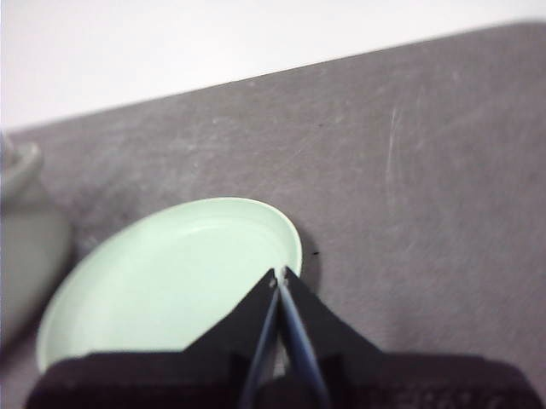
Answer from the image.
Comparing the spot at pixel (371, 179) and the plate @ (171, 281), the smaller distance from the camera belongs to the plate @ (171, 281).
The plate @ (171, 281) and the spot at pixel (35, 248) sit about 0.111 metres from each other.
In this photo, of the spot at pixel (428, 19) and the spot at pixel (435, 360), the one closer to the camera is the spot at pixel (435, 360).
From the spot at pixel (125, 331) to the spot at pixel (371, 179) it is 0.254 metres.
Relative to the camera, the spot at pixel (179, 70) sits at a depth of 0.786 metres.
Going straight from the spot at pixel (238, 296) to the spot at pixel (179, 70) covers 0.628 metres.
